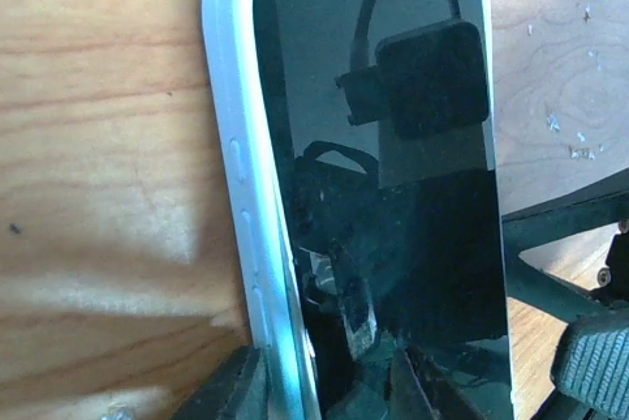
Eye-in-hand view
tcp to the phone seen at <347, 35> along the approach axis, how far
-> 0.8 in
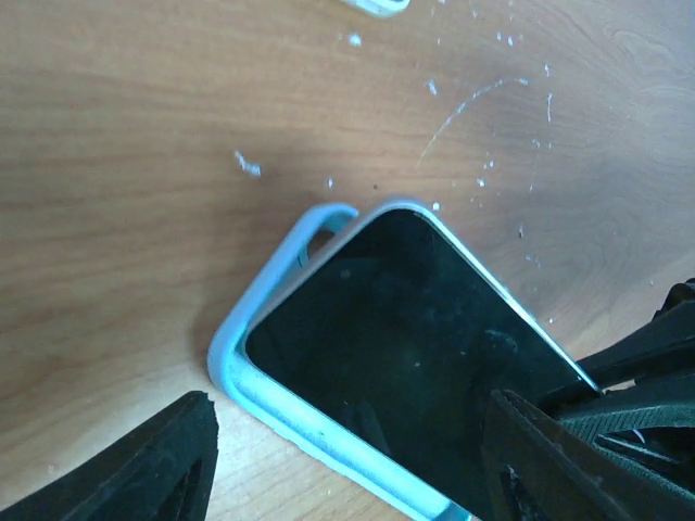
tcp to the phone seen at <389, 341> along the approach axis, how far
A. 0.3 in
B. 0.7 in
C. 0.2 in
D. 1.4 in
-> D.
